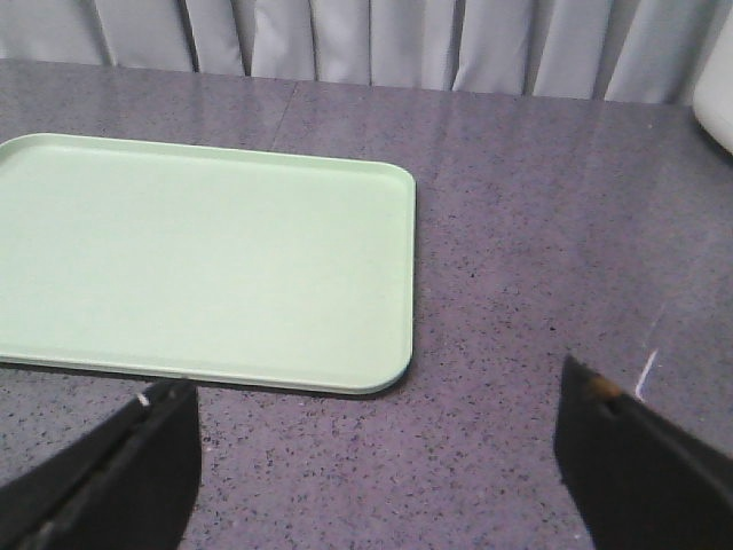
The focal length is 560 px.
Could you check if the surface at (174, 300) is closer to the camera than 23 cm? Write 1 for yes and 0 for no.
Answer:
0
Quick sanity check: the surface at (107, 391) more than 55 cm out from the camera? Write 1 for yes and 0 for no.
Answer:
0
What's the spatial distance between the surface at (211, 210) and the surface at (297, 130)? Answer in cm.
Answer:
about 17.0 cm
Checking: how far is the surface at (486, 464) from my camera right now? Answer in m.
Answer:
about 0.298 m
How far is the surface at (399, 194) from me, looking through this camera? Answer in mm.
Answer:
about 498 mm
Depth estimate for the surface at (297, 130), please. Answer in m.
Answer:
about 0.594 m
